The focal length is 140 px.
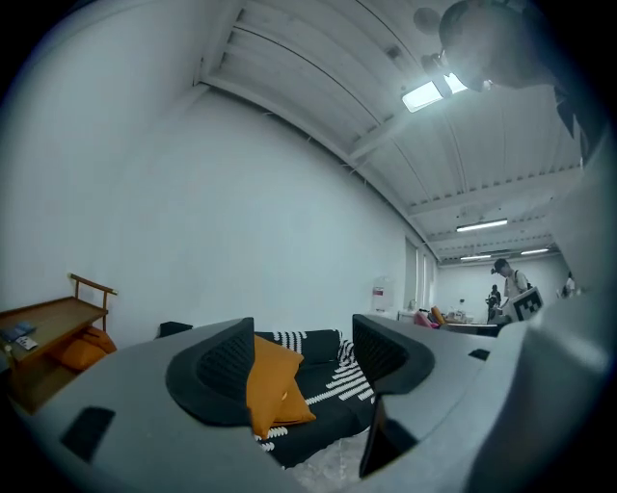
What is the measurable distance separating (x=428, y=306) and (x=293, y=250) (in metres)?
5.408

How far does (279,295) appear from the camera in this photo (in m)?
1.119

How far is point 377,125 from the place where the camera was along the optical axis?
127.8 centimetres

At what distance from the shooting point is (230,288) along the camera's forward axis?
0.924 m

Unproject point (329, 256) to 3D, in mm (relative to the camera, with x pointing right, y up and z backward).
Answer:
(242, -96, -1477)

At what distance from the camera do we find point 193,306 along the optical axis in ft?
2.510

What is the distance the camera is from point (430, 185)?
1.903 meters

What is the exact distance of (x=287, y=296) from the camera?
1161 millimetres

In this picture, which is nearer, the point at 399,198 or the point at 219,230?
the point at 219,230

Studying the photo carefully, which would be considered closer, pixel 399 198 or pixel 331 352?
pixel 331 352

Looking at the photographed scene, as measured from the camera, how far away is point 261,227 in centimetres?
111.5

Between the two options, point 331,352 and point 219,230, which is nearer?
point 219,230

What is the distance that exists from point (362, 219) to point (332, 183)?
652mm

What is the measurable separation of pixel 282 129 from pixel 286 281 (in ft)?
5.331

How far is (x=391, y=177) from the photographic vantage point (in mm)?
2022

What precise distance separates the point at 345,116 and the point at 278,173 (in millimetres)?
1051

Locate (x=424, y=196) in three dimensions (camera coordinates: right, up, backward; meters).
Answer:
(2.234, 0.950, -2.207)

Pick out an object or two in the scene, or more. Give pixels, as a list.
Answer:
- person (511, 285)
- sofa (324, 385)
